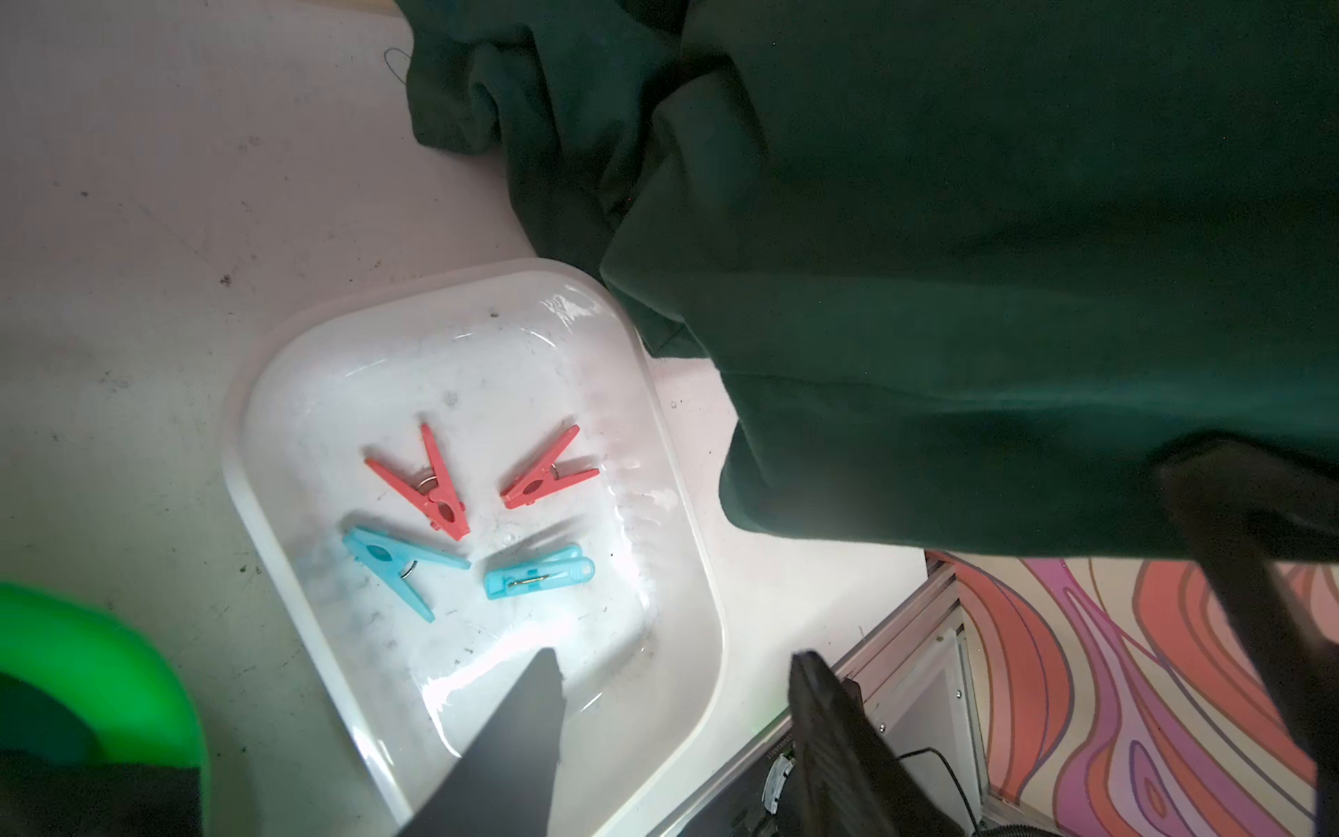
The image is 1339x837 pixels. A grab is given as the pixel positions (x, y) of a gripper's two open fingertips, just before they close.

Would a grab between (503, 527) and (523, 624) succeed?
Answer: Yes

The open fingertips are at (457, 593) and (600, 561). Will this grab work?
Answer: No

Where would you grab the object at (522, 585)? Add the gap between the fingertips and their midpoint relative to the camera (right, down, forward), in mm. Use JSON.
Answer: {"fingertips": [[531, 536], [539, 604]], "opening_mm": 37, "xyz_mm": [-77, 84, 264]}

